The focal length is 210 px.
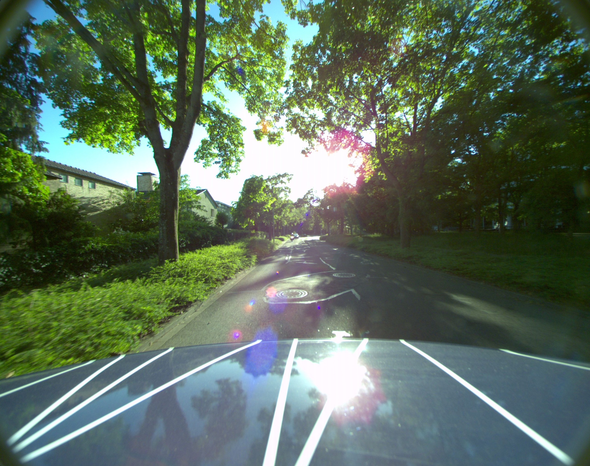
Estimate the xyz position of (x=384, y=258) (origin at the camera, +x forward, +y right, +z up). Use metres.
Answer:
(12.15, 5.19, -1.37)

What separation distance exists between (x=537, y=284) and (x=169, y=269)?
29.8ft

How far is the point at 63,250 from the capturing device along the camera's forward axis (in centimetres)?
702

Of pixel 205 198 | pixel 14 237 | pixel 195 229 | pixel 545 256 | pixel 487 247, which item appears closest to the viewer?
pixel 14 237

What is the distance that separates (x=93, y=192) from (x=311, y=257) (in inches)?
671

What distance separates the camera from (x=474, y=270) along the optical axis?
266 inches

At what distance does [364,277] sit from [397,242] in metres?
19.4

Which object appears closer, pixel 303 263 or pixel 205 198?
pixel 303 263

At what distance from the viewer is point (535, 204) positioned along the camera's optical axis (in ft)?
31.1

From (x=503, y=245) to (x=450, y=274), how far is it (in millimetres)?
11159

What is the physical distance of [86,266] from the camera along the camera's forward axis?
745 cm

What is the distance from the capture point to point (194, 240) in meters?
14.9

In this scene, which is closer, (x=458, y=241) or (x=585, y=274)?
(x=585, y=274)

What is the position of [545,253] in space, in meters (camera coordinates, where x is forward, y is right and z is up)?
(9.73, 11.69, -0.87)

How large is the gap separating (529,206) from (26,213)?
19.8 meters

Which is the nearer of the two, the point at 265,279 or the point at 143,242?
the point at 265,279

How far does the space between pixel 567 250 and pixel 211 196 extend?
34672mm

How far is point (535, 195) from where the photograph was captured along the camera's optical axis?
9.44m

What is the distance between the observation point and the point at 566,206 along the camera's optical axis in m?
9.73

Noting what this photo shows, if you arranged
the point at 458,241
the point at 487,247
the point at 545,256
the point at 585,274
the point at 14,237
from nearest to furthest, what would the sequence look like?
the point at 585,274 < the point at 14,237 < the point at 545,256 < the point at 487,247 < the point at 458,241

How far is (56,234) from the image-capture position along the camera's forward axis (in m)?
7.38

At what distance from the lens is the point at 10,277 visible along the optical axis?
551 centimetres

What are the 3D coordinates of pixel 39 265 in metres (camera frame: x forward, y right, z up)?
(6.16, -7.62, -0.90)
